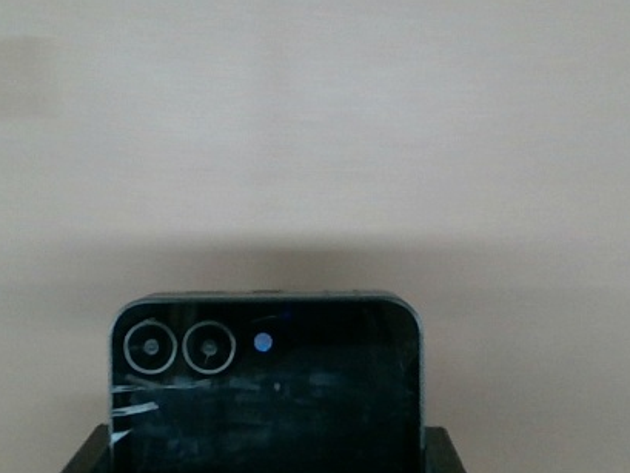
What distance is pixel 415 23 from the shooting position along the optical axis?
0.728 ft

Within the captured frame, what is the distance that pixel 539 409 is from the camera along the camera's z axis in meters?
0.238

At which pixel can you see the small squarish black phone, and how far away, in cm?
(265, 439), 13.6 cm

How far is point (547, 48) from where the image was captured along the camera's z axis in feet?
0.735

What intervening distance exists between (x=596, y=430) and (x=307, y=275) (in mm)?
132

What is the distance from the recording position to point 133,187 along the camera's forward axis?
8.88 inches

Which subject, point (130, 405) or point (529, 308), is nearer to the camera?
point (130, 405)

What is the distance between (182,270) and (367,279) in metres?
0.071

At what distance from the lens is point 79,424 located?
23.4 centimetres

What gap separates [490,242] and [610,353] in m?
0.066

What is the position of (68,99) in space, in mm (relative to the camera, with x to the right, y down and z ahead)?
(-93, -52, 222)

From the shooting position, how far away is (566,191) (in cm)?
23.0

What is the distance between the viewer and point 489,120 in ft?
0.742

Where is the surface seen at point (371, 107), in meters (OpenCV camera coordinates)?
(0.021, -0.049, 0.225)

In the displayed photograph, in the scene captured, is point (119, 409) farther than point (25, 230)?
No

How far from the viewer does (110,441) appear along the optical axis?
14.1 cm

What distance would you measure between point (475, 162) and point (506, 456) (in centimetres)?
11.8

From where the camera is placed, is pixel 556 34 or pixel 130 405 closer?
pixel 130 405
